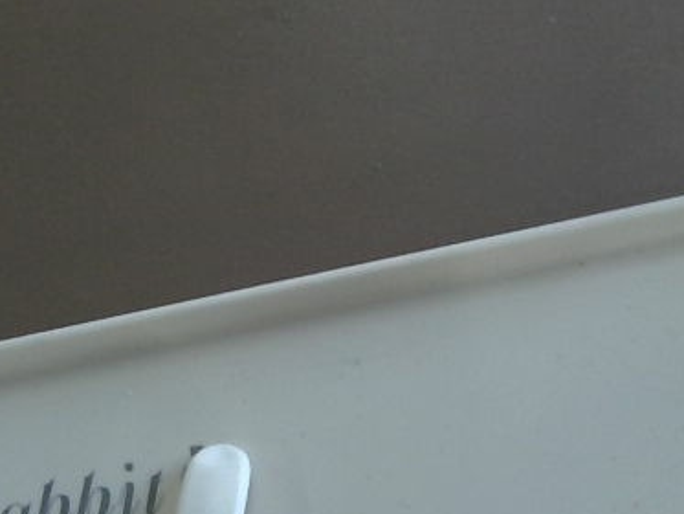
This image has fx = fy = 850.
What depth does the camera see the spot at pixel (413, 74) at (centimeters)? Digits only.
24.2
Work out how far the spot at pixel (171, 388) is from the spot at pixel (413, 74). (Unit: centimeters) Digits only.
11.0
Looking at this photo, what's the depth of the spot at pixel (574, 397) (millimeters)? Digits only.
222
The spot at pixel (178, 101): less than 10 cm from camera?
no
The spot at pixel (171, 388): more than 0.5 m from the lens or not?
no
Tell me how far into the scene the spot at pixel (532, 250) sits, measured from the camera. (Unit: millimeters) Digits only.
224
